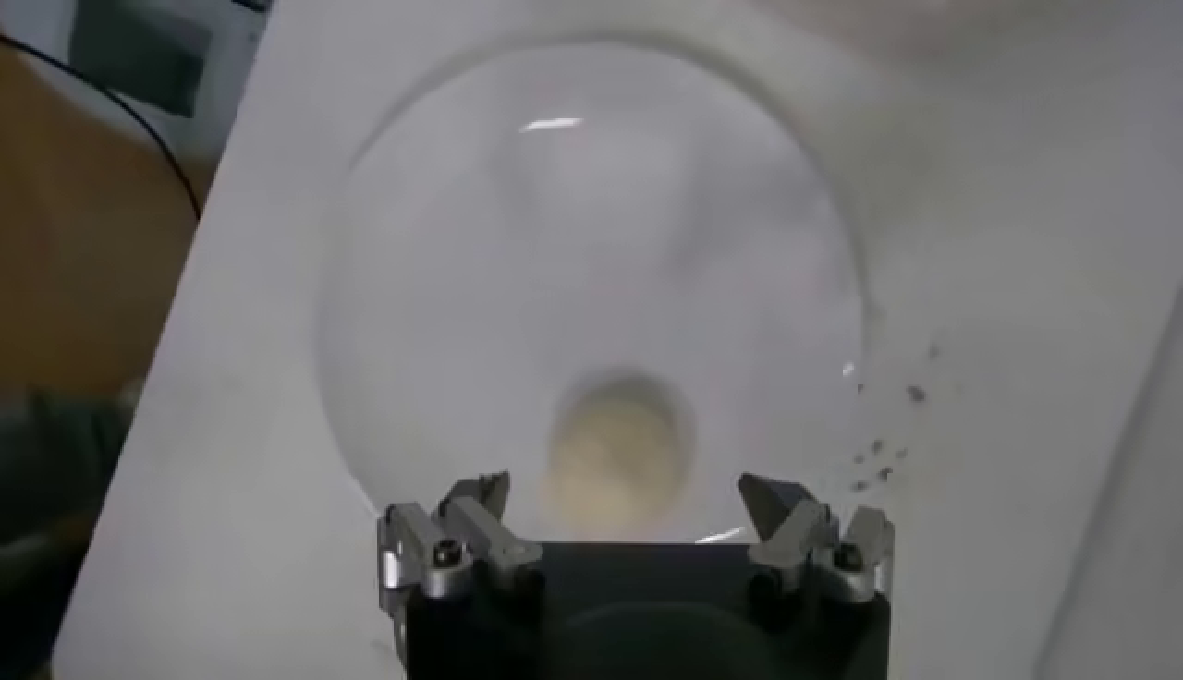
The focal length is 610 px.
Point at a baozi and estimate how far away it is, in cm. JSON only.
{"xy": [621, 444], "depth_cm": 36.9}
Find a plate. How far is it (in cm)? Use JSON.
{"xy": [553, 241], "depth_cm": 35.5}
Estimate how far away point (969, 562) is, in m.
0.400
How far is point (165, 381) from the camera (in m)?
0.349
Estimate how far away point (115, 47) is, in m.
0.794
